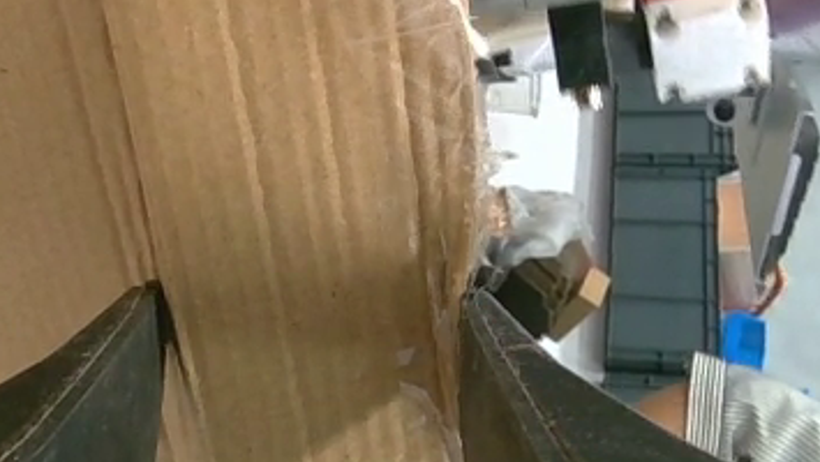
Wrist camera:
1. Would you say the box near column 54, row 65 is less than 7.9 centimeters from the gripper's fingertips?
Yep
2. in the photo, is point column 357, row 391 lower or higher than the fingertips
Lower
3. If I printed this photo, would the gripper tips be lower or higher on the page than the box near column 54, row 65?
Lower
